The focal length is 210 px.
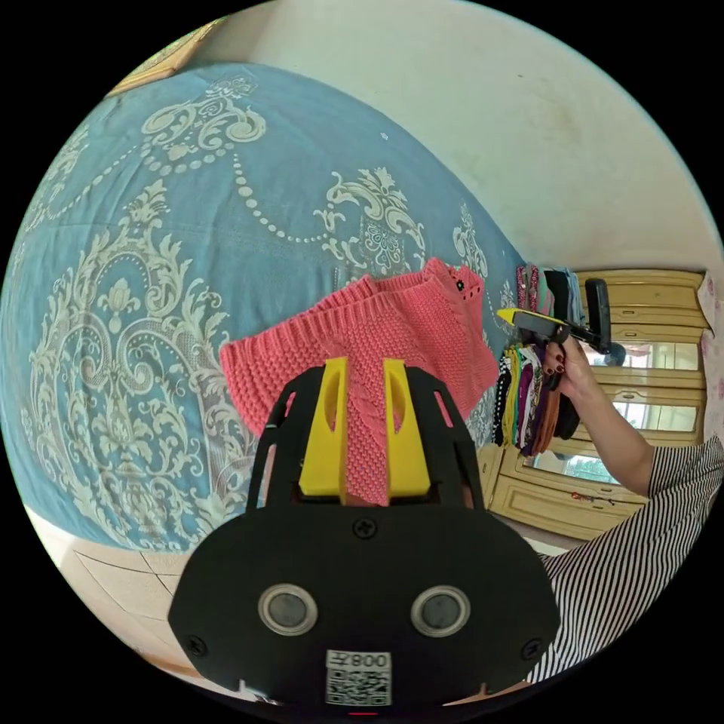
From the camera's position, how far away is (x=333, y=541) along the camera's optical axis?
4.4cm

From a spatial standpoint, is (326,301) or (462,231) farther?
(462,231)

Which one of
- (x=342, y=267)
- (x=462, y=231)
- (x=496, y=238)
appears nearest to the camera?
(x=342, y=267)

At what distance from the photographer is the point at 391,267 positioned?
0.364m

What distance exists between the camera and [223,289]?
0.689ft

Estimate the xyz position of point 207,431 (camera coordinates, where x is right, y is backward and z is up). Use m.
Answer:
(-0.189, -0.204, -0.076)

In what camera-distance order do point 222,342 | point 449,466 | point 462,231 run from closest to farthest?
point 449,466, point 222,342, point 462,231

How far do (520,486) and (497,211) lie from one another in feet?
5.959

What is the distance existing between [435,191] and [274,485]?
712 millimetres

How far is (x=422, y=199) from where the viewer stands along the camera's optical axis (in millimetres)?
422

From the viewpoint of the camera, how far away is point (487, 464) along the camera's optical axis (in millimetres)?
1473

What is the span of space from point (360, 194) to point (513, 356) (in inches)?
29.06

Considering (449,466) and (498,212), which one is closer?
(449,466)

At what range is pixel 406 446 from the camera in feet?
0.244

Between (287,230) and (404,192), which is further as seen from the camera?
(404,192)

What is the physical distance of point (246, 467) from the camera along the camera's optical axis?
23.2 centimetres

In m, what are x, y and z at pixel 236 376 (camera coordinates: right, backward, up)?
(-0.141, -0.208, -0.009)

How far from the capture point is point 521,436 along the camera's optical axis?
63.9cm

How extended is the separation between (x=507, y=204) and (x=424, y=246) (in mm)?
739

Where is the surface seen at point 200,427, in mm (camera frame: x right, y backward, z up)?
(-194, -200, -70)

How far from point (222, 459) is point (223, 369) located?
11.3 centimetres

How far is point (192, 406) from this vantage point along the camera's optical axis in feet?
0.639

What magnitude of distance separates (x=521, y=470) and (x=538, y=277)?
1.365 metres
